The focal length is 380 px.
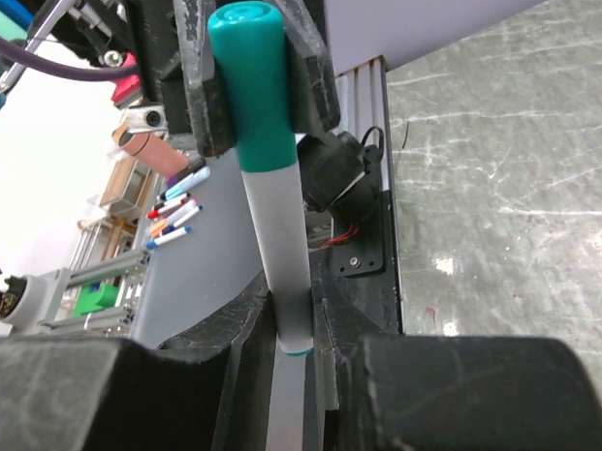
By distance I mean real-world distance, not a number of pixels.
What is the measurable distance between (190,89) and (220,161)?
29.29 inches

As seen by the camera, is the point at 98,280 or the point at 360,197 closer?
the point at 360,197

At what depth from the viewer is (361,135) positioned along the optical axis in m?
0.59

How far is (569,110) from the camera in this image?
419mm

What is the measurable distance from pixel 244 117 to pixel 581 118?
0.47 m

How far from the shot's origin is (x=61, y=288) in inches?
33.63

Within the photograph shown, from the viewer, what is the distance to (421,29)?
1.942 ft

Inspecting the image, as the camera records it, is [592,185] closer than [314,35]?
No

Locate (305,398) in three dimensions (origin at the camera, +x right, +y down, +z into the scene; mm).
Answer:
(6, 198, 436)

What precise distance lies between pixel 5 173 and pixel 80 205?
1.275ft

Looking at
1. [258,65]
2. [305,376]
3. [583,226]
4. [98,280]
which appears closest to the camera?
[258,65]

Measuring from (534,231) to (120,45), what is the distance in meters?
1.26

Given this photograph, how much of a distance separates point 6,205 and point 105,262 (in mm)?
1726

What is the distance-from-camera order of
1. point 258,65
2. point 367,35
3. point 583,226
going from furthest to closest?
point 367,35 > point 583,226 > point 258,65

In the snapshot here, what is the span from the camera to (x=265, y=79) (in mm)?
65

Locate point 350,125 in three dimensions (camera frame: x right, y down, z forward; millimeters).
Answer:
(80, -162, 612)

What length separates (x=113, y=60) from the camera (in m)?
1.16

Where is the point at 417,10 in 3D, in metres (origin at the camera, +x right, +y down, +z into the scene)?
(0.176, -0.326, 0.565)

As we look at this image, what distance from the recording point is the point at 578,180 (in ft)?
1.25

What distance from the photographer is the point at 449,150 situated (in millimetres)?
487

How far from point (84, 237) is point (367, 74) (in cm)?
199.6

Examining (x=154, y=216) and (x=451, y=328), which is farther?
(x=154, y=216)

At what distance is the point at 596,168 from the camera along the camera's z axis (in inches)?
14.80
